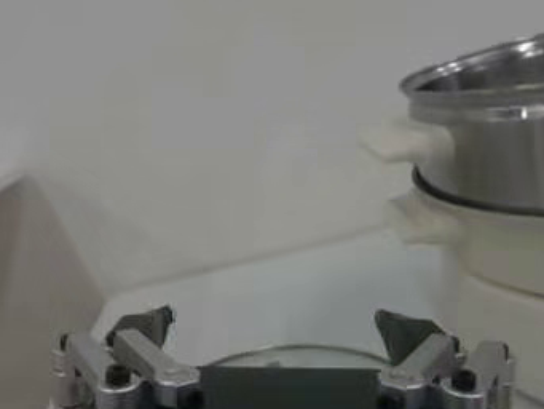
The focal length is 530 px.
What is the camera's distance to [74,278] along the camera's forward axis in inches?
29.26

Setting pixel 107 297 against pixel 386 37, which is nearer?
pixel 386 37

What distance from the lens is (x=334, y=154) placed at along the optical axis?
2.276 ft

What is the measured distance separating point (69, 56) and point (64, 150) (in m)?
0.123

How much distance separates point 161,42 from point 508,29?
431 millimetres

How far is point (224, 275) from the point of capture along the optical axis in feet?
2.297

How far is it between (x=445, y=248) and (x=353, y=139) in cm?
28.6

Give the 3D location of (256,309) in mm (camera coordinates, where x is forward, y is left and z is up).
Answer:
(598, 19, -118)

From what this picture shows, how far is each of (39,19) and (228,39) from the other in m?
0.241

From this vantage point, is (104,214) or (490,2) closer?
(490,2)

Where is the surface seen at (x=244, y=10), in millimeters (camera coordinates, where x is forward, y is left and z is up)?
(643, 34, 240)

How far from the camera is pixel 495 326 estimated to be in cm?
37.2

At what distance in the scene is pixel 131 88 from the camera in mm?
668

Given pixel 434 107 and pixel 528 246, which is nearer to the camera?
pixel 528 246

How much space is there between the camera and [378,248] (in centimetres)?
65.8

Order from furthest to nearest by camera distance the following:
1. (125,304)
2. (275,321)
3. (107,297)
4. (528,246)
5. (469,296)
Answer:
1. (107,297)
2. (125,304)
3. (275,321)
4. (469,296)
5. (528,246)

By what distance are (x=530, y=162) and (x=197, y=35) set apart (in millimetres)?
466

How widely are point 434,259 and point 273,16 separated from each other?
1.144ft

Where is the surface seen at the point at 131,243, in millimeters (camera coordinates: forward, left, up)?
(728, 196, -54)

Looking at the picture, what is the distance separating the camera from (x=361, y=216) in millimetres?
716

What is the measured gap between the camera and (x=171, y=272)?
2.418 ft

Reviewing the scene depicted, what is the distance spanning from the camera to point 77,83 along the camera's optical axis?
666 millimetres

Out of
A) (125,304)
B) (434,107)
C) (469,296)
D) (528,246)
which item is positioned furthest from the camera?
(125,304)
